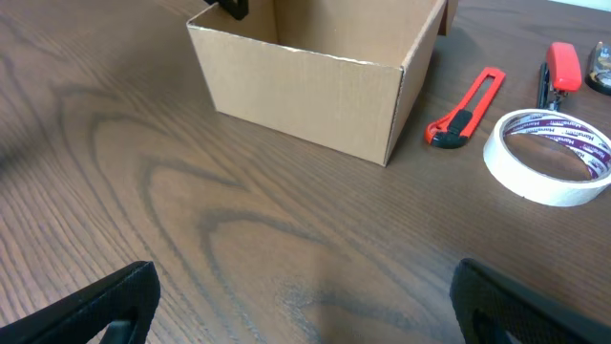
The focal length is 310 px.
[request] Is pixel (147, 83) less than 50 cm away from where the picture was taken?
Options: No | Yes
[reply] Yes
[request] Distance from camera: which is greater, pixel (212, 198) or pixel (228, 102)?
Options: pixel (212, 198) | pixel (228, 102)
[reply] pixel (228, 102)
[request] Identify the one closer to the camera: pixel (356, 43) or pixel (20, 216).
Options: pixel (356, 43) | pixel (20, 216)
[reply] pixel (20, 216)
[request] How far from the camera would you say pixel (584, 39) is?
Options: 19.5 cm | 39.1 cm
[reply] 39.1 cm
[request] In this picture, how far from the camera is pixel (35, 69)?
Options: 22.0 cm | 11.4 cm | 42.7 cm
[reply] 42.7 cm
[request] Say how far pixel (147, 83) is from pixel (20, 216).
Options: 37.9 cm | 19.8 cm
[reply] 19.8 cm
